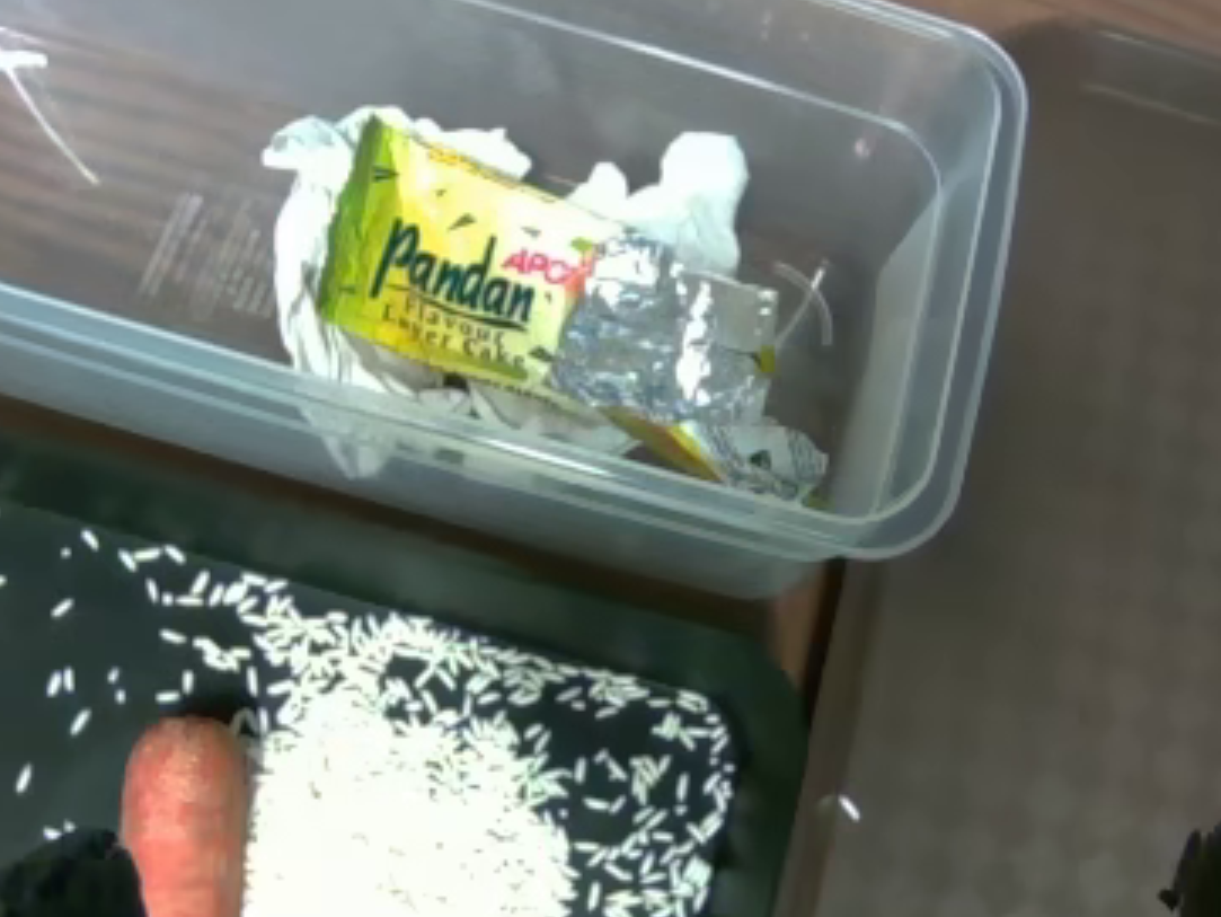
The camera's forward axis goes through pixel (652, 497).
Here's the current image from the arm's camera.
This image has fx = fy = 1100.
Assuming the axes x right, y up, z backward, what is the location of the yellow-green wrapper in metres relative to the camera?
-0.049, 0.062, -0.279

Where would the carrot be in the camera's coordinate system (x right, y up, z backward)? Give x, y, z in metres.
-0.108, -0.069, -0.252

